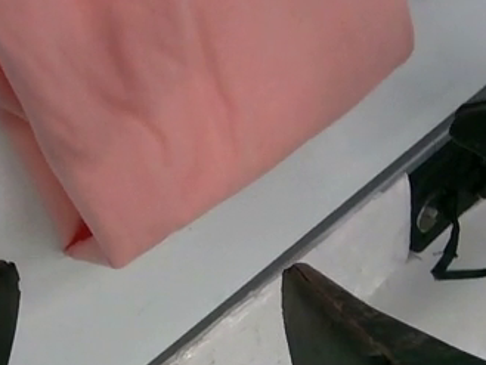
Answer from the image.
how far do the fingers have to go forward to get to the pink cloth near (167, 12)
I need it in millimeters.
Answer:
91 millimeters.
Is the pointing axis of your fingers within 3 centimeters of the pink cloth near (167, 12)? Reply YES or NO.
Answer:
YES.
